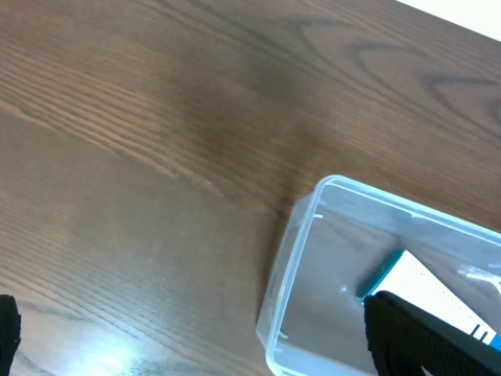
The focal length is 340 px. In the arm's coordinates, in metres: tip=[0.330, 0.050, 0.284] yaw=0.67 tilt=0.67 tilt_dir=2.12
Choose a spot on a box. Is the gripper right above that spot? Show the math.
Box: at (353, 224)
Going straight down, the gripper lands at: (178, 271)
Error right in the image ≈ 0.206 m
Error up in the image ≈ 0.056 m
Image right, in the arm's axes = (cos(yaw), sin(yaw)) = (cos(0.67), sin(0.67)) = (0.784, 0.621)
Image up, in the arm's axes = (-sin(yaw), cos(yaw)) = (-0.621, 0.784)
Move = error right · image right + error up · image up = 0.206 · (0.784, 0.621) + 0.056 · (-0.621, 0.784) = (0.127, 0.172) m
Target = tip + move = (0.330, 0.050) + (0.127, 0.172) = (0.457, 0.222) m
Length of the move = √(0.127² + 0.172²) = 0.214 m
Lined up (within 0.02 m)? 0.214 ≥ 0.02, so no
